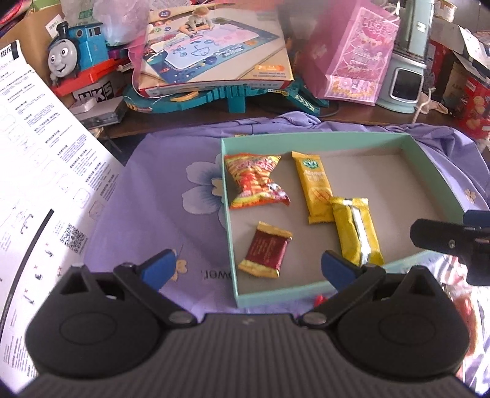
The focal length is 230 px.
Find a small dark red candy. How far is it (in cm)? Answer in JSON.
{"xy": [264, 249], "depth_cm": 27.6}
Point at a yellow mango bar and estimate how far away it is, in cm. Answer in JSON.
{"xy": [315, 187], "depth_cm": 33.1}
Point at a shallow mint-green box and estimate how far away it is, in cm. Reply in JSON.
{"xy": [306, 138], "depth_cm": 36.0}
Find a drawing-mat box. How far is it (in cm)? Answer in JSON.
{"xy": [214, 49], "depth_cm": 39.6}
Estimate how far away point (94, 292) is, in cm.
6.4
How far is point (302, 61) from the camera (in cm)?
49.8
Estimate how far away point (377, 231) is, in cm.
29.5
